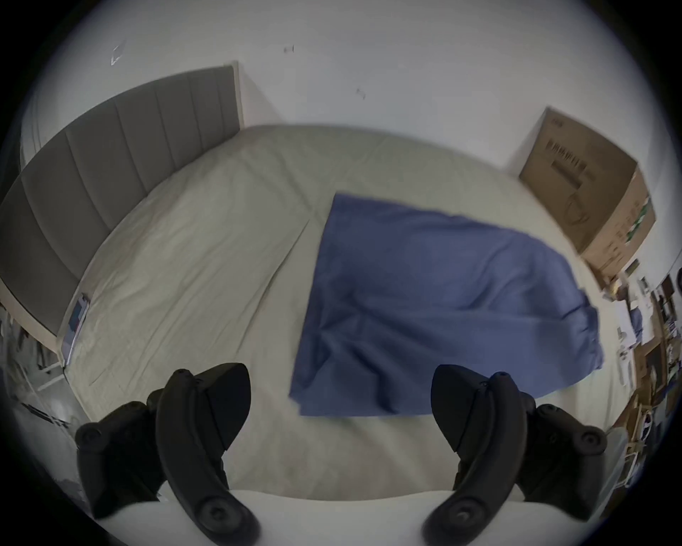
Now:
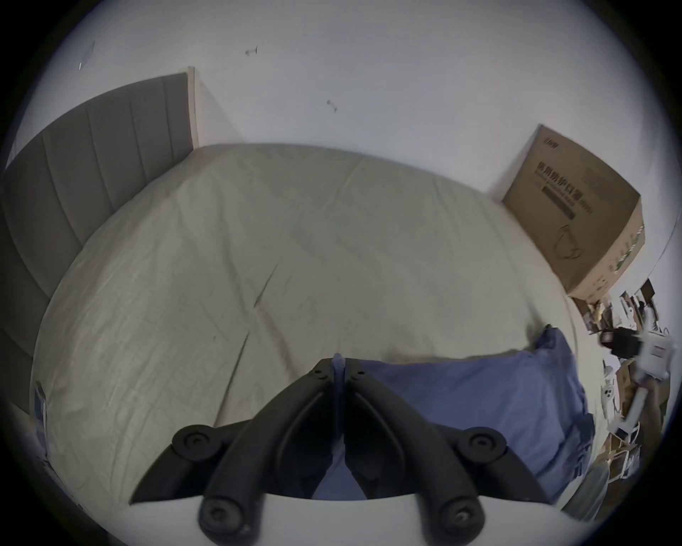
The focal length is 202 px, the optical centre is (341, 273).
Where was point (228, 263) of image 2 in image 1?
[293, 190]
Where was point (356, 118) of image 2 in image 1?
[381, 103]
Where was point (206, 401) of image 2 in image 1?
[275, 262]
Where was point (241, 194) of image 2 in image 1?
[294, 155]
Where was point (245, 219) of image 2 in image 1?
[301, 168]
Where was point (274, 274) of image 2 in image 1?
[327, 196]
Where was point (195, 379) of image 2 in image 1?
[267, 250]
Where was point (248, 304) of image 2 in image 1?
[310, 210]
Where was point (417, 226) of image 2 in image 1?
[433, 180]
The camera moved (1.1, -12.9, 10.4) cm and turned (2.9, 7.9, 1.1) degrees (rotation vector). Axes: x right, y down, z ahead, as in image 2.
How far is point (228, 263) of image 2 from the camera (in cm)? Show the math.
In image 1: (293, 190)
Lens distortion: too large to triangulate
Depth ≈ 26.0 cm
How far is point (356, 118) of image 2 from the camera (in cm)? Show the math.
In image 1: (381, 103)
Lens distortion: too large to triangulate
Depth ≈ 61.4 cm
